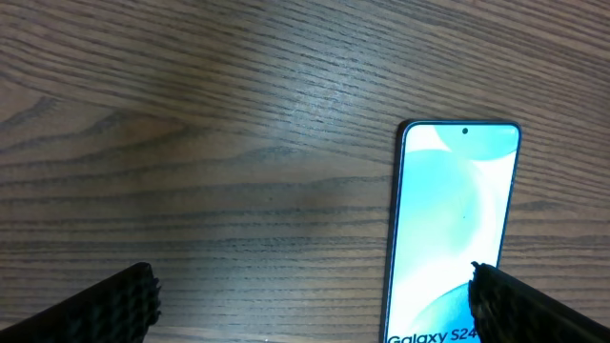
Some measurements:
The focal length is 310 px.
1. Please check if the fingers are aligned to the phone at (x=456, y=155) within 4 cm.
no
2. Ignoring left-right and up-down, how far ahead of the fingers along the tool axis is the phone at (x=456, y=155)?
0.091 m
